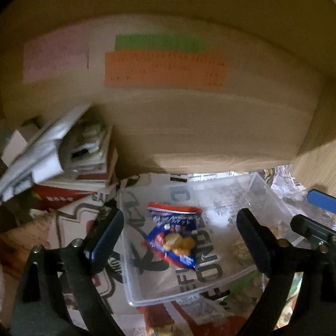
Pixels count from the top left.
> Which has more distance from the camera: the point at (273, 250) or the point at (142, 261)?
point at (142, 261)
> Is the point at (287, 132) nearer the camera than the point at (282, 107), or is it the reverse?
point at (282, 107)
> Depth of the point at (81, 80) from the viewer? I need it in centimetres. Number only.
20.4
> dist the point at (142, 261) to the point at (81, 80)? I need it in centimetres. Number only.
30.1
> The point at (307, 104) is further than the point at (63, 88) by how much? I need it in centimetres. Number only.
6.3
> Between the point at (287, 132) and the point at (273, 250), how far is it? I need it in centimetres. Number only.
39.1
> how far the point at (307, 104) from the point at (63, 88)
I need it in centimetres. Number only.
54.7
